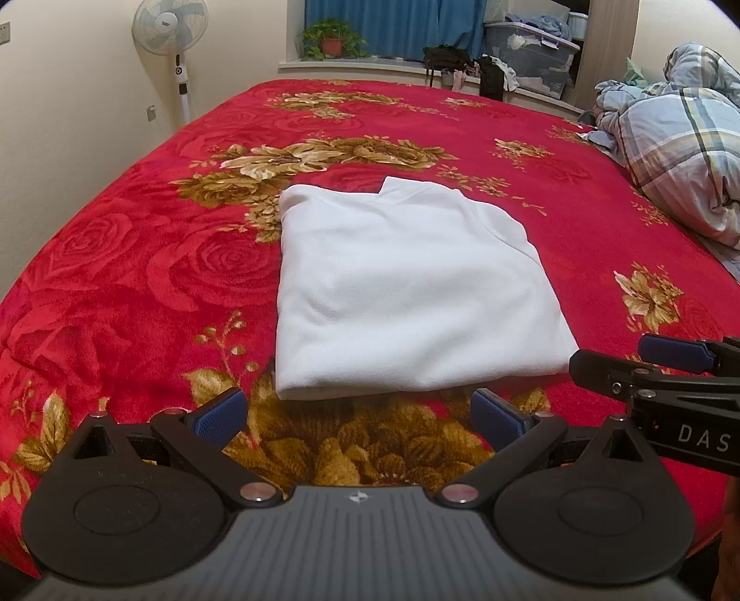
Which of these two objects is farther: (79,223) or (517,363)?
(79,223)

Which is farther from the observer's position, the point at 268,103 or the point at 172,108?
the point at 172,108

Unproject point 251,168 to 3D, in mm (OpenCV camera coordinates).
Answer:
(-196, -248, 554)

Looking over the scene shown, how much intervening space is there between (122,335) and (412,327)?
26.4 cm

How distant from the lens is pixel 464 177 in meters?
0.577

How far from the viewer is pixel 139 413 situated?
0.736ft

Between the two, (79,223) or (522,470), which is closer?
(522,470)

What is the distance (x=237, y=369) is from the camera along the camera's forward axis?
26.0 centimetres

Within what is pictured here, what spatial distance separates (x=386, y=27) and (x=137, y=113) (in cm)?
187.2

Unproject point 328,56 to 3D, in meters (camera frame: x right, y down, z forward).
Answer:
(-0.225, -1.698, 1.860)

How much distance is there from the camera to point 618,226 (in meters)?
0.549

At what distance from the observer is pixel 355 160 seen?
59.4 centimetres

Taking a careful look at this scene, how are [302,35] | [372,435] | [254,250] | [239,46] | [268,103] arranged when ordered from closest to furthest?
1. [372,435]
2. [254,250]
3. [268,103]
4. [239,46]
5. [302,35]

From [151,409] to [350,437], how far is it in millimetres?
159

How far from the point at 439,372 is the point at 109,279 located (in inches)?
14.40

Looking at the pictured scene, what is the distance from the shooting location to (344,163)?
0.581 meters

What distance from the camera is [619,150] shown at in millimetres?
979

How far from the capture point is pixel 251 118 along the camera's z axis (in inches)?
32.05

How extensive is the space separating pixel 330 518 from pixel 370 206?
33.3cm

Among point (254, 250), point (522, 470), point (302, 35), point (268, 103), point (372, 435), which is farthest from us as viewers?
point (302, 35)

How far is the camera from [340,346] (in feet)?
0.790

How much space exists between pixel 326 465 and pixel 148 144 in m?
2.211

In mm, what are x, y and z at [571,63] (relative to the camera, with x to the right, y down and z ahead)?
(1439, -1681, 1577)
